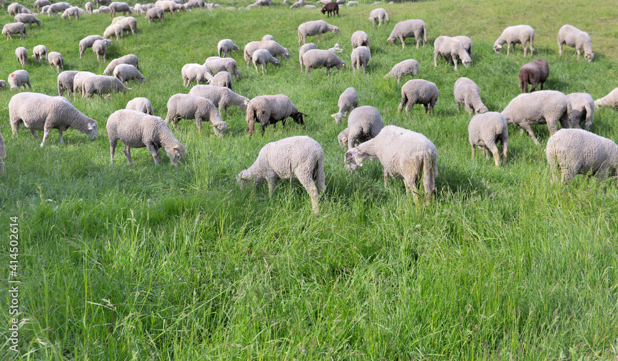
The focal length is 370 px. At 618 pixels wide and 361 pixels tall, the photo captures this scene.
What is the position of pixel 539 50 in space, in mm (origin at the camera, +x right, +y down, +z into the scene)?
(10219, -5732, 16219)

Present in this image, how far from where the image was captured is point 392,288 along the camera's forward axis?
9.62 ft

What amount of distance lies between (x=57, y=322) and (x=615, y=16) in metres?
26.4

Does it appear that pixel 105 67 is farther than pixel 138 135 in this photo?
Yes

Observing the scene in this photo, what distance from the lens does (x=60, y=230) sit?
360cm

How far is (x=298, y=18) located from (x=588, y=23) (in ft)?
50.8

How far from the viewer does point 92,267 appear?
3.01m

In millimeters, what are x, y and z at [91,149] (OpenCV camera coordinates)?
(-4461, -641, 7523)

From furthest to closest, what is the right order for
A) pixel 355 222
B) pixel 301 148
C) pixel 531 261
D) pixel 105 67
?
pixel 105 67 > pixel 301 148 > pixel 355 222 > pixel 531 261

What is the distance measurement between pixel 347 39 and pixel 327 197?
51.2 ft

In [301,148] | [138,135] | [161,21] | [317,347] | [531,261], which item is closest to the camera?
[317,347]

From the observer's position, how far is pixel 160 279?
290 centimetres

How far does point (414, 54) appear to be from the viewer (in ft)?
52.3

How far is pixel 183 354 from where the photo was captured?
2.26 m

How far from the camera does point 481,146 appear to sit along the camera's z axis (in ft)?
25.4

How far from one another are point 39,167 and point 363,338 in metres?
5.67

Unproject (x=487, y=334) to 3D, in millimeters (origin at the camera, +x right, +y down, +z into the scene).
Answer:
(1180, 1013, 2416)

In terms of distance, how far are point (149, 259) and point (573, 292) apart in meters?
3.35

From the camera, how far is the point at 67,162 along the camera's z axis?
19.6ft

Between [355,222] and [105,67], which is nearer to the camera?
[355,222]

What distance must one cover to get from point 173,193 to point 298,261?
2.03 m

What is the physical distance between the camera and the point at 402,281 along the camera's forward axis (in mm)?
3066

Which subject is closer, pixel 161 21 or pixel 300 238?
pixel 300 238
